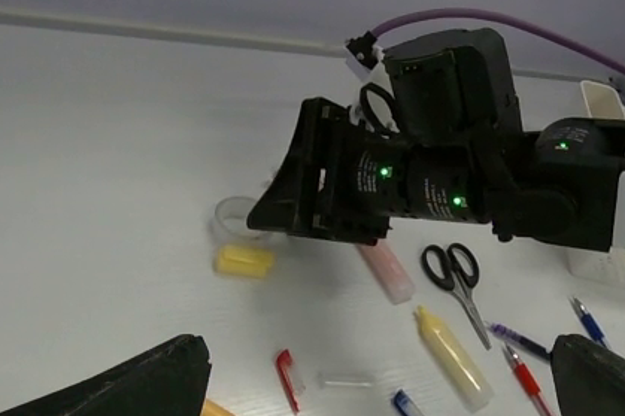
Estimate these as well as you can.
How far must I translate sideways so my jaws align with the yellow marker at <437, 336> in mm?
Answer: 38 mm to the right
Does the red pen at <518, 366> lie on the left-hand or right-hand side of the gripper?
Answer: right
